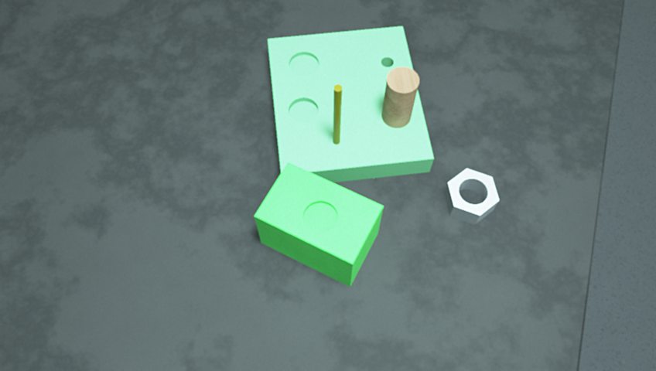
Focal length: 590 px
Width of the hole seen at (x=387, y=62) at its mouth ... 10 millimeters
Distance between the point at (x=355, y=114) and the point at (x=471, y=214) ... 112 millimeters
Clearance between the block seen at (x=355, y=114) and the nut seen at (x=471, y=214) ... 20 millimeters
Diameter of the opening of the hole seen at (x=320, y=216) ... 22 millimeters
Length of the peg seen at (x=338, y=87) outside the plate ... 65 millimeters
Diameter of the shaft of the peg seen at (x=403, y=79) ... 22 millimeters
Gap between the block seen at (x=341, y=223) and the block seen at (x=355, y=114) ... 5 millimeters
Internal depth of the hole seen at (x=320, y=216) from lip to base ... 3 millimeters
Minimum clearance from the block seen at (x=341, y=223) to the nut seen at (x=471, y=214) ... 54 millimeters
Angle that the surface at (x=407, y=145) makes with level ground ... 0°
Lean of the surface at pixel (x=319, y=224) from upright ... 90°
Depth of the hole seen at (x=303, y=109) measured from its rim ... 5 millimeters
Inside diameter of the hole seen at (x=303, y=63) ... 23 millimeters
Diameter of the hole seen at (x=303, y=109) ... 22 millimeters
